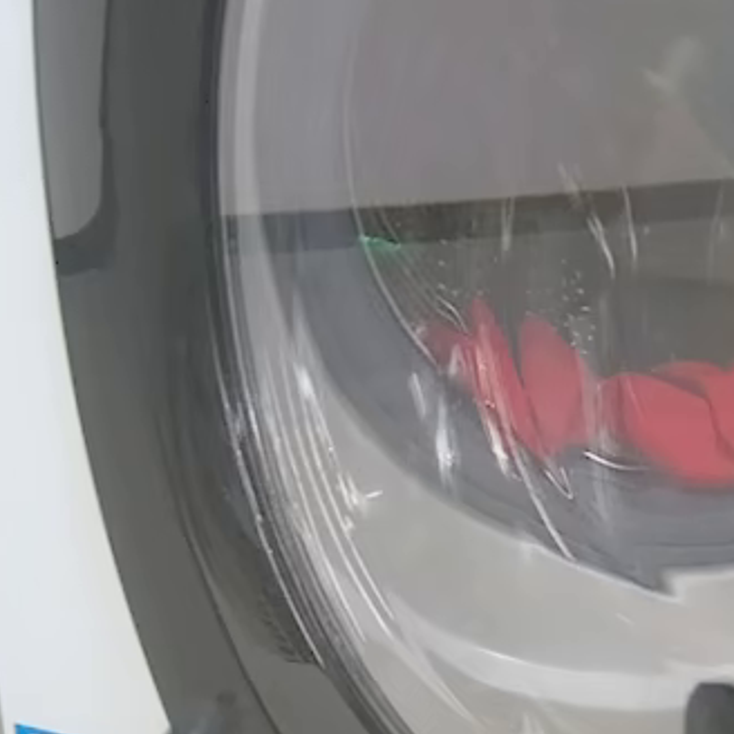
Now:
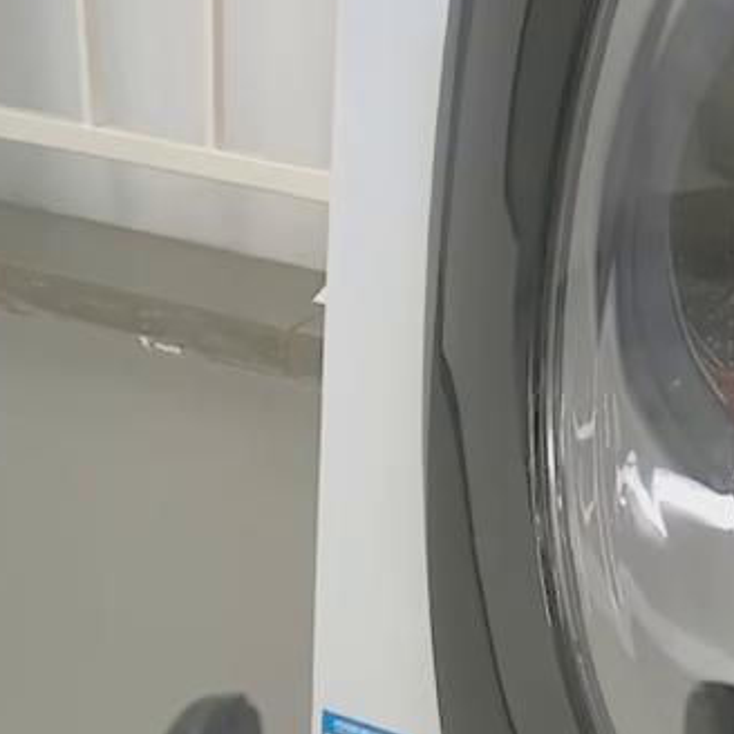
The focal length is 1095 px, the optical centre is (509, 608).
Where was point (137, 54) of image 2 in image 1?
out of view
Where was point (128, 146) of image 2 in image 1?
out of view
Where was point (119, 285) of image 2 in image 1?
out of view
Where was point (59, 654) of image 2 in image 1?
out of view
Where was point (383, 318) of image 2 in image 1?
[10, 281]
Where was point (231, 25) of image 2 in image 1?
out of view
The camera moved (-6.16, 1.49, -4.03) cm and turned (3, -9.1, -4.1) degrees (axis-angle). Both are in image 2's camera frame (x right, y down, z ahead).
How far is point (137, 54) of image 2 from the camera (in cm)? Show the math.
Same point in image 1: out of view, so can't triangulate
Estimated depth ~ 117.6 cm
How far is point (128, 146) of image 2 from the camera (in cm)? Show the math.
Same point in image 1: out of view, so can't triangulate
Estimated depth ~ 122.0 cm
